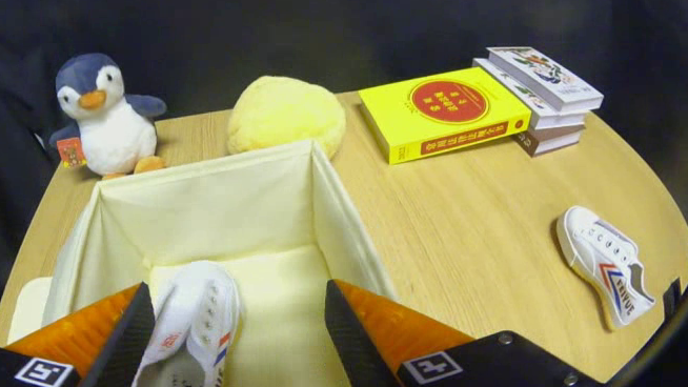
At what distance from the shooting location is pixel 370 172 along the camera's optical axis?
0.510 meters

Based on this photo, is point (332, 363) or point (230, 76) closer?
point (332, 363)

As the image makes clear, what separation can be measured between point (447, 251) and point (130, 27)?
2.392 ft

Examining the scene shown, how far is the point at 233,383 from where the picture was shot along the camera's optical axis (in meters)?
0.267

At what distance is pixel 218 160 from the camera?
26.2cm

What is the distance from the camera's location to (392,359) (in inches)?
3.82

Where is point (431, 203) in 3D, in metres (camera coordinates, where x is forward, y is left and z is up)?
(0.470, -0.123, -0.018)

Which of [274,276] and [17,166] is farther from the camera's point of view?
[17,166]

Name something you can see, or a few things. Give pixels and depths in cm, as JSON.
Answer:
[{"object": "box", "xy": [292, 358], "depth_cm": 29.1}]

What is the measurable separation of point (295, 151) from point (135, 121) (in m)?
0.324

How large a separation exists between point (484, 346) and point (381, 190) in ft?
1.305

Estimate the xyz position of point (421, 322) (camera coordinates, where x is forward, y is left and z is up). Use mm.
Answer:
(120, -32, -55)

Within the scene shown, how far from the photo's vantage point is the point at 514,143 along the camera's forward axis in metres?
0.582

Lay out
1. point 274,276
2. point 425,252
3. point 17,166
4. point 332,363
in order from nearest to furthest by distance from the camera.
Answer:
point 332,363 < point 274,276 < point 425,252 < point 17,166

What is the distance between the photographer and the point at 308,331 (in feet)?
1.026

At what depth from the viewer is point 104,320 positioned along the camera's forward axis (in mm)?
99

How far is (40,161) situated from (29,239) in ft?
1.515

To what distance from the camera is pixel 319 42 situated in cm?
65.5
